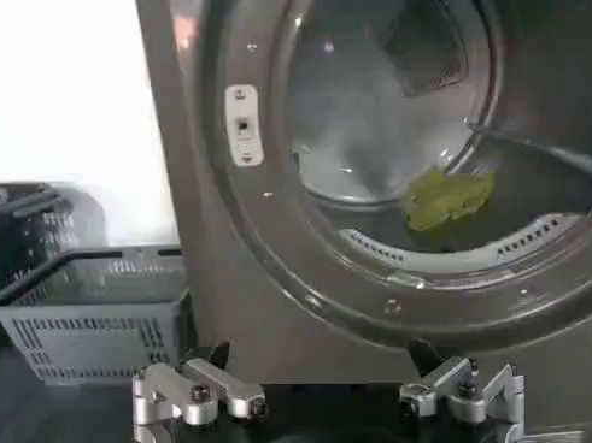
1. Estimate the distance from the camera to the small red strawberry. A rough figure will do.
There isn't a small red strawberry in this view.
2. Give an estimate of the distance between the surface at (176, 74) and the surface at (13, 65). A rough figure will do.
That's roughly 5 centimetres.
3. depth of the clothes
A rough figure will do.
That's 6 centimetres.
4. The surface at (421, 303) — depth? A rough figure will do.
Roughly 3 centimetres from the viewpoint.
